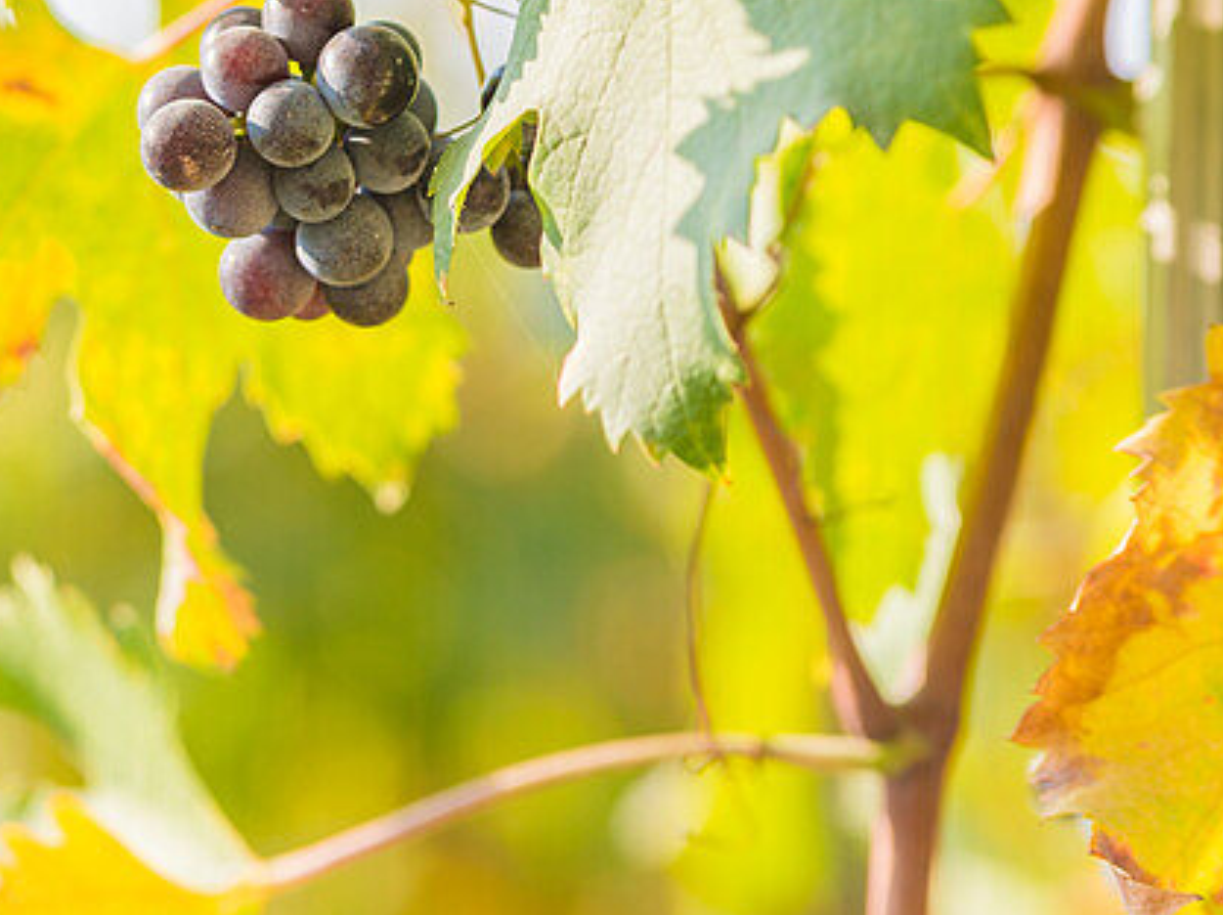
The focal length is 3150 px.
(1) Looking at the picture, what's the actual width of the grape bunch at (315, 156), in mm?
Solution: About 58 mm.
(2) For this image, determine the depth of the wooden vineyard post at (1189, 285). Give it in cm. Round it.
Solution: About 60 cm.
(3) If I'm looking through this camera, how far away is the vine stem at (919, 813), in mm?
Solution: About 662 mm.
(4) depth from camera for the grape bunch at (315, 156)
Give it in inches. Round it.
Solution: About 23 in.
